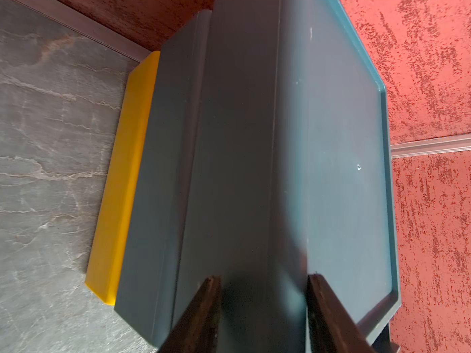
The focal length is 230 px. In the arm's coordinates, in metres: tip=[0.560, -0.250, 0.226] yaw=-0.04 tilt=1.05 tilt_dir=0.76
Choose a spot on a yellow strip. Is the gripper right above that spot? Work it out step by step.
Yellow strip: pixel (110, 236)
Where the gripper would land: (101, 242)
Gap right in the image ≈ -0.010 m, ignoring height (the point only appears right of the landing spot because of the viewpoint)
Gap up in the image ≈ 0.011 m
Image right, in the arm's axes = (cos(yaw), sin(yaw)) = (cos(-0.04), sin(-0.04)) = (0.999, -0.040)
Image up, in the arm's axes = (-sin(yaw), cos(yaw)) = (0.040, 0.999)
Move = gap right · image right + gap up · image up = -0.010 · (0.999, -0.040) + 0.011 · (0.040, 0.999) = (-0.010, 0.011) m
Goal = tip + move = (0.560, -0.250) + (-0.010, 0.011) = (0.550, -0.239) m
Distance to move = √((-0.010)² + 0.011²) = 0.015 m
Lined up (within 0.02 m)? 0.015 < 0.02, so yes
